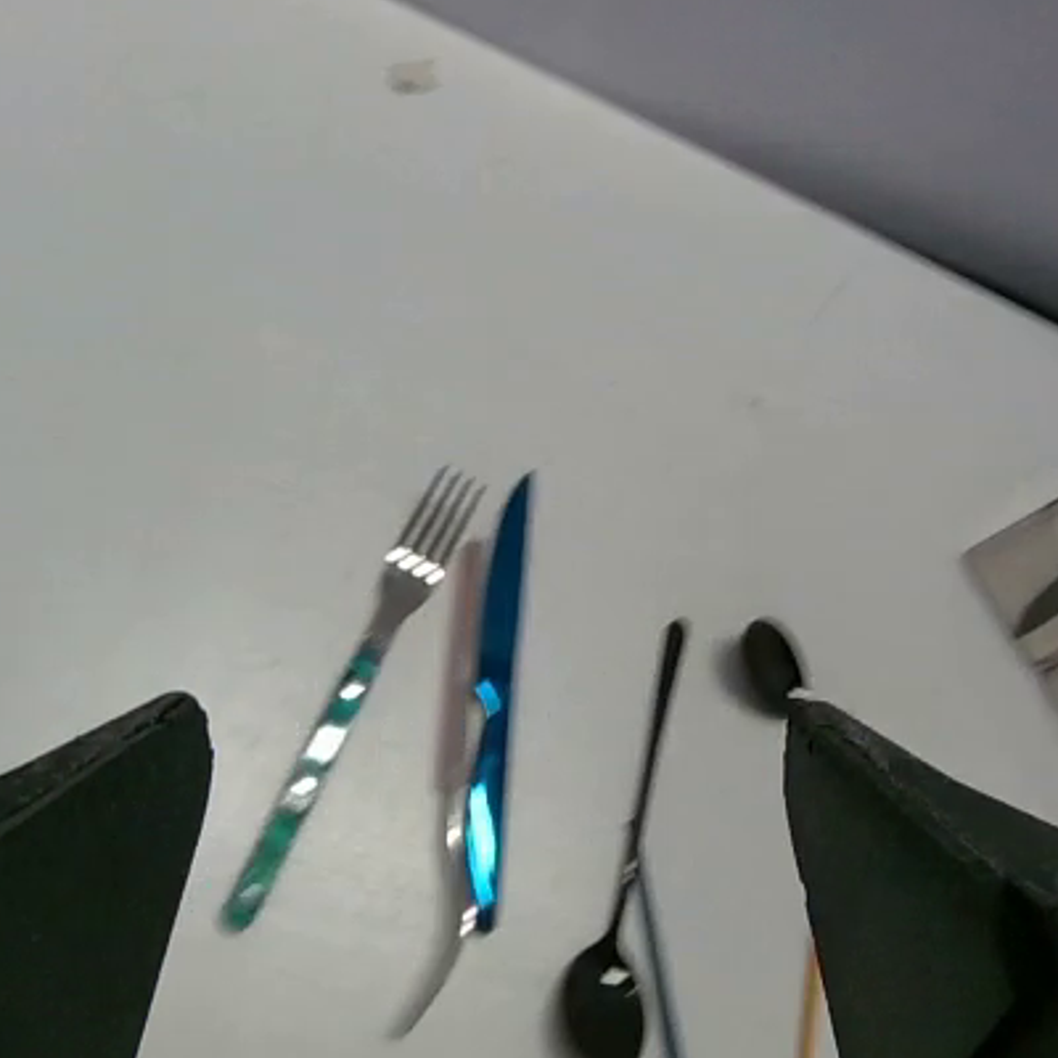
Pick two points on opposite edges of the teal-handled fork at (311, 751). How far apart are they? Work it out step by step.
Physical size ≈ 22.3 cm
Opposite edges: (223, 913), (464, 475)
Size in pixels = √((464 - 223)² + (913 - 475)²) = 500 px
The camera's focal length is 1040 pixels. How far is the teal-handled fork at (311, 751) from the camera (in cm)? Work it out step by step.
Depth = focal length · physical size / size in pixels = 1040 · 22.3 / 500 = 46.4 cm
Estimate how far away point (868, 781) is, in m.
0.111
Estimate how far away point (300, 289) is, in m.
0.505
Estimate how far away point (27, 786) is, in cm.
10.5
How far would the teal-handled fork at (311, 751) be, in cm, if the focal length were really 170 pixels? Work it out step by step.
Depth = focal length · physical size / size in pixels = 170 · 22.3 / 500 = 7.6 cm
